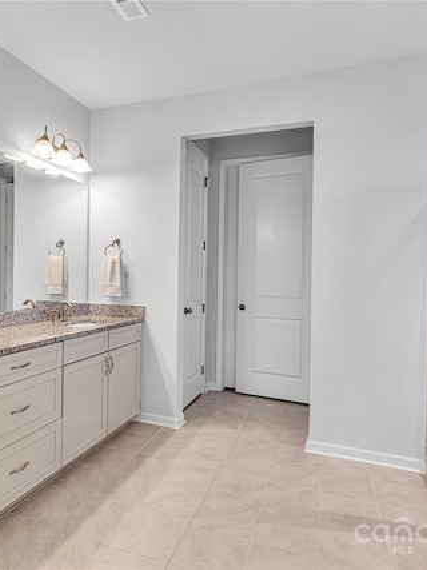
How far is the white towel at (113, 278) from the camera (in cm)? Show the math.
Edge pixels: (113, 255), (111, 297)
Physical size ≈ 33.3 cm
Size in the image = √((113 − 111)² + (297 − 255)²) = 42 px
Focal length ≈ 400 px
Depth = focal length × physical size ÷ size in the image = 400 × 33.3 ÷ 42 = 317.1 cm
